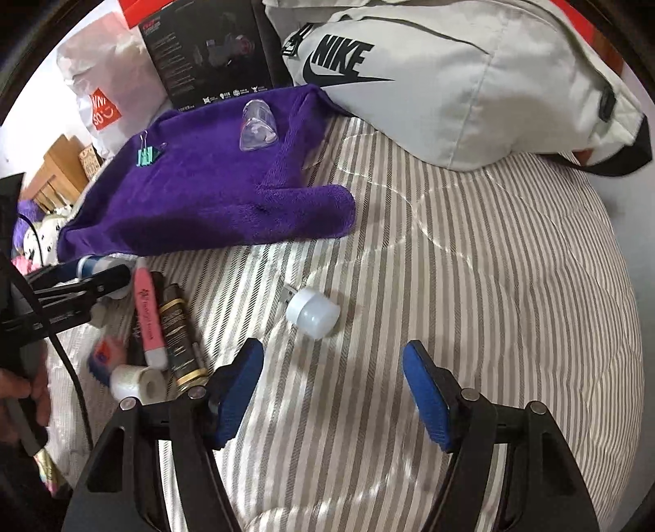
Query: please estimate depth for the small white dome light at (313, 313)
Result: That's 13cm.
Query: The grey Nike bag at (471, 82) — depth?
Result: About 11cm.
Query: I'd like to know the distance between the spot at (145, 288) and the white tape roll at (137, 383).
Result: About 7cm apart.
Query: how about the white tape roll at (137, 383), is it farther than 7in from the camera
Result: no
